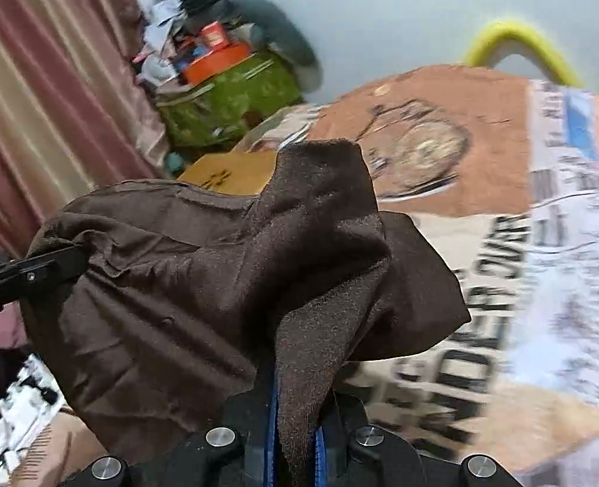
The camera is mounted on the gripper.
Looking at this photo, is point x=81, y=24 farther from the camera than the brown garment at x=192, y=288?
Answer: yes
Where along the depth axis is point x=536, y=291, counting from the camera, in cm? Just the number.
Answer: 23.2
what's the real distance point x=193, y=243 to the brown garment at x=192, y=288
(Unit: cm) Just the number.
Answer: 4.1
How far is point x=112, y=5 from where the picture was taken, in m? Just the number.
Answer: 1.455
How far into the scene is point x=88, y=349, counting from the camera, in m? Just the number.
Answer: 0.175
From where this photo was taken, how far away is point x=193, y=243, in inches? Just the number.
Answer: 7.5
